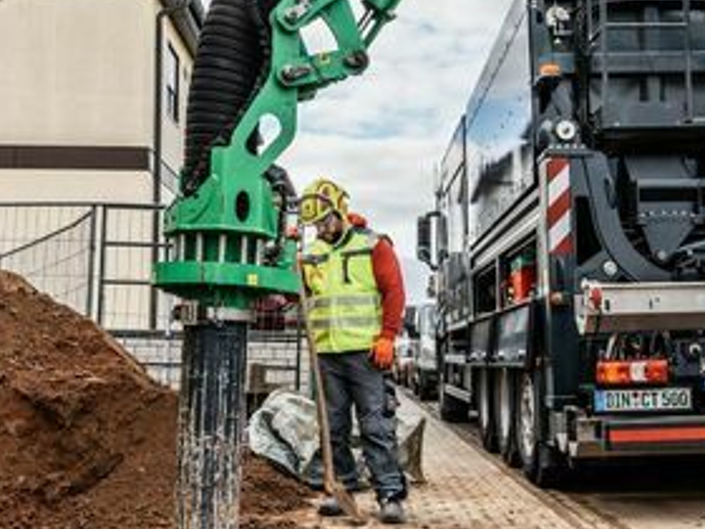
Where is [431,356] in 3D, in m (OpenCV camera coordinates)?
(1.40, 1.61, 21.54)

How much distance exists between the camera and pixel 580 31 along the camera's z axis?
823 centimetres

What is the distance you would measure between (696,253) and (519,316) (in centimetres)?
152

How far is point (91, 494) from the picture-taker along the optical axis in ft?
23.3

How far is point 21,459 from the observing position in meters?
7.21

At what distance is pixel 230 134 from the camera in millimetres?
5233

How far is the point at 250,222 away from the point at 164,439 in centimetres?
285

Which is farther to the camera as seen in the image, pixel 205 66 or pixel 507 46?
pixel 507 46

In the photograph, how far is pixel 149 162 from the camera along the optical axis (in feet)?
66.1

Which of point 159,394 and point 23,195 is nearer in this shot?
point 159,394

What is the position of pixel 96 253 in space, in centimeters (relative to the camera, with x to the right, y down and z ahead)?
(-257, -12, 1258)

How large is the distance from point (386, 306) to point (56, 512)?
2.20 m

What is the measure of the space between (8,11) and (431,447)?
38.8 ft

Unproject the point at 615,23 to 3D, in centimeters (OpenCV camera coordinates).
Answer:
(177, -162, 817)

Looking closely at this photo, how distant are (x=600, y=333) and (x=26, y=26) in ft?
50.0

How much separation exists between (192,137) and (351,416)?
3296mm

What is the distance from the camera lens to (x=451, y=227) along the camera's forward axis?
14.6m

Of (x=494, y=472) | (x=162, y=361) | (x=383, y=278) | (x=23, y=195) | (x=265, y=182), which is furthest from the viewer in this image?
(x=23, y=195)

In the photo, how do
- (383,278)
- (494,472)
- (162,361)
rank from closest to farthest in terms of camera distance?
(383,278) < (494,472) < (162,361)

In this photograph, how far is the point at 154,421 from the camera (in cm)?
766

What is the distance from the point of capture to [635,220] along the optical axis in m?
7.90

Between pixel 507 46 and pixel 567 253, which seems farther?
pixel 507 46

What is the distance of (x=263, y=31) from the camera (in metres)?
5.44
